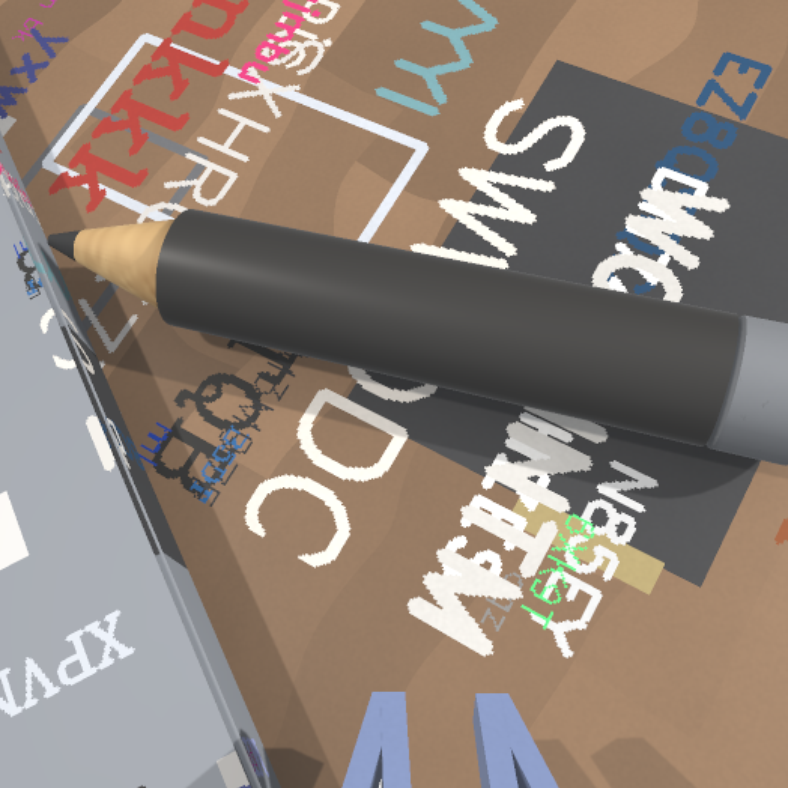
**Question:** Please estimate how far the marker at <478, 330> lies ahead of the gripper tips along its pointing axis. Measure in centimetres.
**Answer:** roughly 4.0 cm

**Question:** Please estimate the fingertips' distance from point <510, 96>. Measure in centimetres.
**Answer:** roughly 10.6 cm

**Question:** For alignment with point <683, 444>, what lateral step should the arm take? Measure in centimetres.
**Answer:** right: 3.8 cm

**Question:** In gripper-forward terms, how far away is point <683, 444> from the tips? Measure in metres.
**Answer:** roughly 0.039 m

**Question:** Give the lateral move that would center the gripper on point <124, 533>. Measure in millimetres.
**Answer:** left: 42 mm

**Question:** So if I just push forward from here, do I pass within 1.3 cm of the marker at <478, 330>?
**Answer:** no

